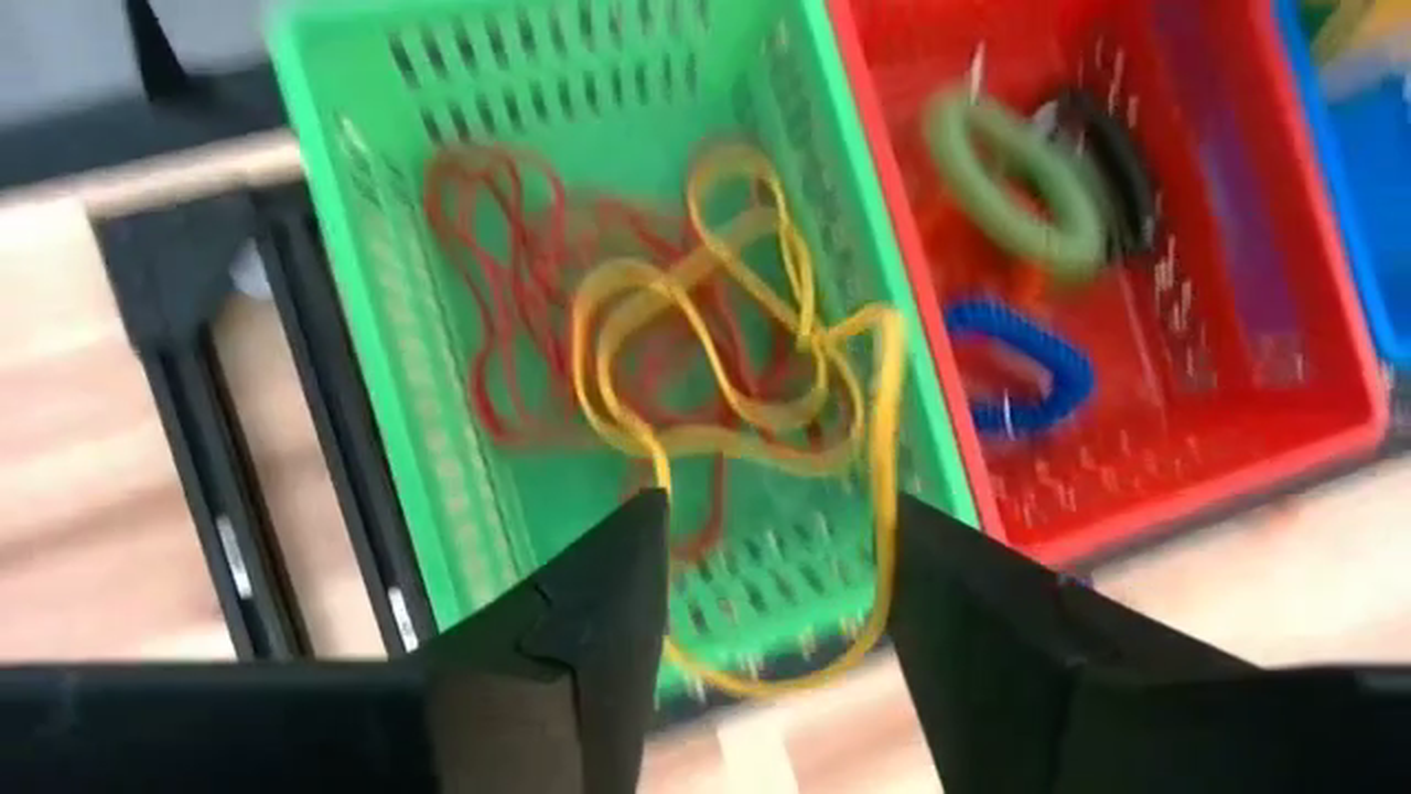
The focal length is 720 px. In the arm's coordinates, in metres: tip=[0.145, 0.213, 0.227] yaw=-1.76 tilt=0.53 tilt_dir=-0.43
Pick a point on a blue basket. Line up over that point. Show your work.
Blue basket: pixel (1359, 124)
Spot straight below the gripper: (707, 526)
Error right in the image ≈ 0.228 m
Error up in the image ≈ 0.135 m
Image right, in the arm's axes = (cos(yaw), sin(yaw)) = (cos(-1.76), sin(-1.76)) = (-0.188, -0.982)
Image up, in the arm's axes = (-sin(yaw), cos(yaw)) = (0.982, -0.188)
Move = error right · image right + error up · image up = 0.228 · (-0.188, -0.982) + 0.135 · (0.982, -0.188) = (0.090, -0.249) m
Goal = tip + move = (0.145, 0.213) + (0.090, -0.249) = (0.235, -0.036) m
Length of the move = √(0.090² + (-0.249)²) = 0.265 m
Lined up before moving (within 0.02 m)? 0.265 ≥ 0.02, so no
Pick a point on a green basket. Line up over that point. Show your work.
Green basket: pixel (605, 80)
Spot straight below the gripper: (707, 526)
Error right in the image ≈ -0.029 m
Error up in the image ≈ 0.115 m
Image right, in the arm's axes = (cos(yaw), sin(yaw)) = (cos(-1.76), sin(-1.76)) = (-0.188, -0.982)
Image up, in the arm's axes = (-sin(yaw), cos(yaw)) = (0.982, -0.188)
Move = error right · image right + error up · image up = -0.029 · (-0.188, -0.982) + 0.115 · (0.982, -0.188) = (0.118, 0.007) m
Goal = tip + move = (0.145, 0.213) + (0.118, 0.007) = (0.263, 0.220) m
Length of the move = √(0.118² + 0.007²) = 0.118 m
Lined up before moving (within 0.02 m)? 0.118 ≥ 0.02, so no
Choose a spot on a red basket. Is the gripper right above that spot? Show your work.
Red basket: pixel (1218, 331)
Spot straight below the gripper: (707, 526)
Error right in the image ≈ 0.148 m
Error up in the image ≈ 0.055 m
Image right, in the arm's axes = (cos(yaw), sin(yaw)) = (cos(-1.76), sin(-1.76)) = (-0.188, -0.982)
Image up, in the arm's axes = (-sin(yaw), cos(yaw)) = (0.982, -0.188)
Move = error right · image right + error up · image up = 0.148 · (-0.188, -0.982) + 0.055 · (0.982, -0.188) = (0.026, -0.156) m
Goal = tip + move = (0.145, 0.213) + (0.026, -0.156) = (0.171, 0.057) m
Length of the move = √(0.026² + (-0.156)²) = 0.158 m
Lined up (within 0.02 m)? 0.158 ≥ 0.02, so no
